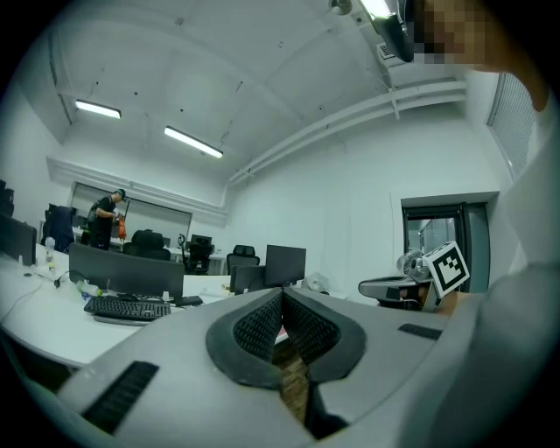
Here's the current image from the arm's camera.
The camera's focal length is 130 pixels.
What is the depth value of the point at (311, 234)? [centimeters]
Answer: Approx. 181.3 cm
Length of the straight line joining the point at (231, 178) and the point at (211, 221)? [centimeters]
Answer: Approx. 144.8 cm
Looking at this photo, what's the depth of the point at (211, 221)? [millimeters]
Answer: Approx. 3690 mm
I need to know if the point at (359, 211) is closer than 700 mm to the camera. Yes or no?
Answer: No
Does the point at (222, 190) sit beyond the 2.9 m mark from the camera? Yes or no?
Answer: Yes
